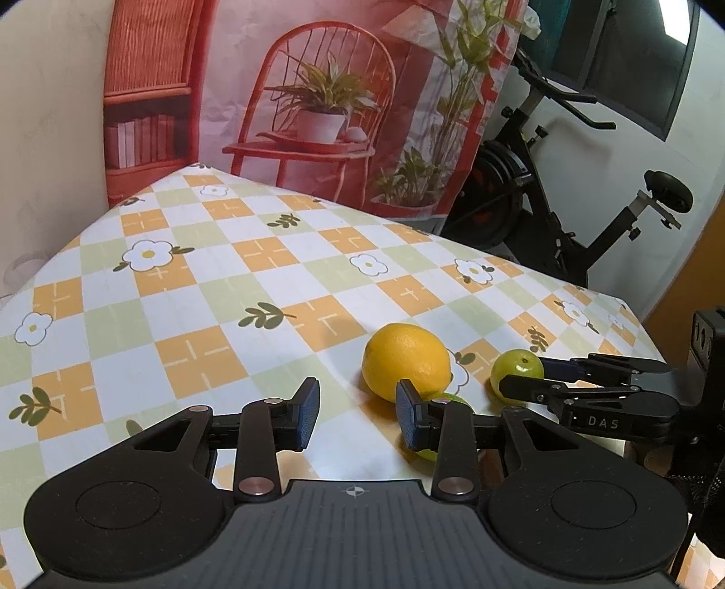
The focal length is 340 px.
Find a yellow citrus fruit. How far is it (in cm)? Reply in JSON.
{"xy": [401, 350], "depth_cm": 21.9}
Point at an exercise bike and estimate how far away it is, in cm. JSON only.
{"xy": [489, 215], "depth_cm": 133.1}
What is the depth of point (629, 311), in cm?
53.3
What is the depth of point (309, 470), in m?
0.190
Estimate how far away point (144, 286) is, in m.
0.266
